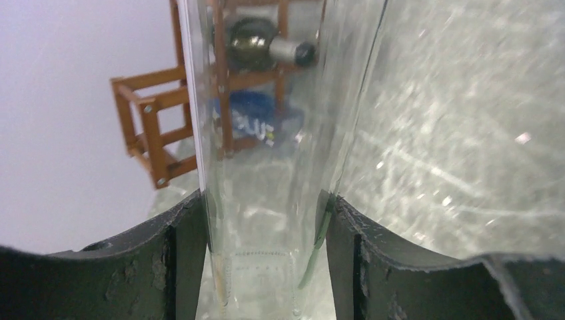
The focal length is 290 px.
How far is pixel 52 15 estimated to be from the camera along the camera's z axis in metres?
0.479

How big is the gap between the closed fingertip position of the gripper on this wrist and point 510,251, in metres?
0.287

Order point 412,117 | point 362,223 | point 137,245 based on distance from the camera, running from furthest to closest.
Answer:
point 412,117 → point 362,223 → point 137,245

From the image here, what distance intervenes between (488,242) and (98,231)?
653 millimetres

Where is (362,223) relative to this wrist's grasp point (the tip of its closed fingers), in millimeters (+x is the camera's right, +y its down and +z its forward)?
(35, 4, -47)

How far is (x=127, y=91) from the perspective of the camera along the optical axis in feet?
1.279

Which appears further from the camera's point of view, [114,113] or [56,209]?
[114,113]

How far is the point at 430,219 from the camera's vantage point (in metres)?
0.340

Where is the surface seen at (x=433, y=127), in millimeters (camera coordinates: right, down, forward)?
(200, -45, 378)

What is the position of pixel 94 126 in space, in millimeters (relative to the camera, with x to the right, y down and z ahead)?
(-360, -68, 548)

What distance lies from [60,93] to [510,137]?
0.682 metres

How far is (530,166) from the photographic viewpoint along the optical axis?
30.7cm

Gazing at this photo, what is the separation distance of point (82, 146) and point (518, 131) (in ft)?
2.232

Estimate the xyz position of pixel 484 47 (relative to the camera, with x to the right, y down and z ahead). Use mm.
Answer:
(271, -153, 381)

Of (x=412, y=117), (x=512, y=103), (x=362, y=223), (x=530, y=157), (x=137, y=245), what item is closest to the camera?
(x=137, y=245)

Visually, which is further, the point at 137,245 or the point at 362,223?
the point at 362,223

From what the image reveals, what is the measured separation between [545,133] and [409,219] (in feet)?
0.561

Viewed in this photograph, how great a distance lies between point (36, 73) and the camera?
0.474 metres

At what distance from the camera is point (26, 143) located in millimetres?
475

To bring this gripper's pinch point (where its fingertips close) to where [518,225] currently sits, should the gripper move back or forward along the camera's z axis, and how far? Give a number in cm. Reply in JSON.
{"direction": "forward", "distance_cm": 14.4}

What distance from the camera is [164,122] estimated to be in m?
0.659

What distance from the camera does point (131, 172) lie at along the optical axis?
0.614 metres

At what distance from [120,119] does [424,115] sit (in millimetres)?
450

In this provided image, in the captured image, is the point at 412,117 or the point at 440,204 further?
the point at 412,117

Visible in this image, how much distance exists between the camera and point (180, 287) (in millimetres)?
92

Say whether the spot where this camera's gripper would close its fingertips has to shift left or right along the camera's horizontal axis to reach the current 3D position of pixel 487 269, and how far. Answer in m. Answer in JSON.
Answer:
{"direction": "right", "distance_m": 0.032}

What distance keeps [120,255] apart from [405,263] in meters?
0.064
